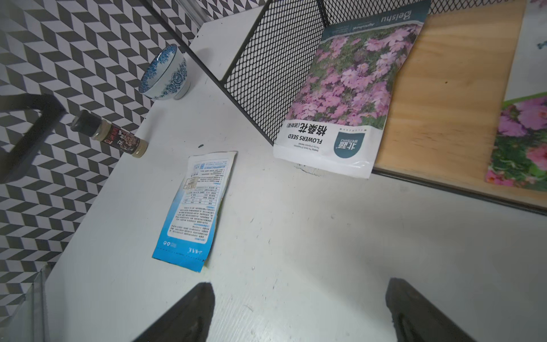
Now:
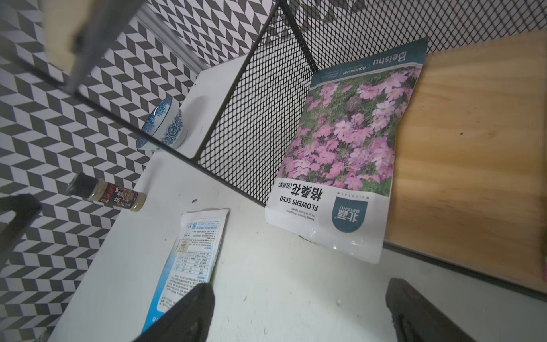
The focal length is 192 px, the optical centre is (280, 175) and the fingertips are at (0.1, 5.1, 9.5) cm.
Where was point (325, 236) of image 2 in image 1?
[326, 163]
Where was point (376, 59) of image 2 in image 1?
[384, 17]
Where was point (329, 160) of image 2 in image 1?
[334, 104]
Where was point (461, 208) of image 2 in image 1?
[436, 138]
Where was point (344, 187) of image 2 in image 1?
[346, 124]
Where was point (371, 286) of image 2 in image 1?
[360, 203]
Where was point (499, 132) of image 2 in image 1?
[474, 81]
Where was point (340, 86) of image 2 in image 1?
[349, 40]
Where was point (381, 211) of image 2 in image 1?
[374, 141]
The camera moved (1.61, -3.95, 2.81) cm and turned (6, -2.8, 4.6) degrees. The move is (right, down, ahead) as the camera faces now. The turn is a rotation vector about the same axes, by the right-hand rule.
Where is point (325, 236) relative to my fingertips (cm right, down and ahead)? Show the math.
Match in image 1: (326, 163)
Lens distortion: small, but non-square pixels can throw off triangulation
Estimated depth ~ 15.6 cm
Right of the camera ~ 3.6 cm
Down from the camera ~ 4.6 cm
Offset = (right, down, depth) - fingertips = (3.6, 4.6, 15.6) - (0.1, 5.1, 9.5) = (3.5, -0.5, 6.1) cm
If I closed now, would that point be between the fingertips? no
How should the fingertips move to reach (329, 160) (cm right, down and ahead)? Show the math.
Match in image 1: (334, 104)
Lens distortion: small, but non-square pixels can throw off triangulation
Estimated depth ~ 17.7 cm
Right of the camera = (x - centre x) * depth / focal length = (329 - 280) * 17.7 / 192 = 4.5 cm
Down from the camera = (y - centre y) * depth / focal length = (160 - 175) * 17.7 / 192 = -1.4 cm
Offset = (right, down, depth) - fingertips = (4.5, -1.4, 17.7) - (0.1, 5.1, 9.5) = (4.4, -6.5, 8.2) cm
If I closed now, would that point be between the fingertips? no
